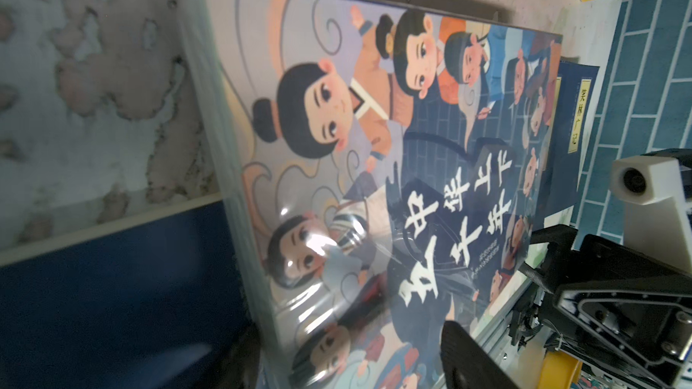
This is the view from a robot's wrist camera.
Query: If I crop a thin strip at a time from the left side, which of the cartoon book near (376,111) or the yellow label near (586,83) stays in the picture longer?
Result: The yellow label
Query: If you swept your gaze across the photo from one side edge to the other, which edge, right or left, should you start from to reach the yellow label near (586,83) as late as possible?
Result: Left
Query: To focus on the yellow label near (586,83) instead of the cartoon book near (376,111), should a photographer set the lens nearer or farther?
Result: Farther
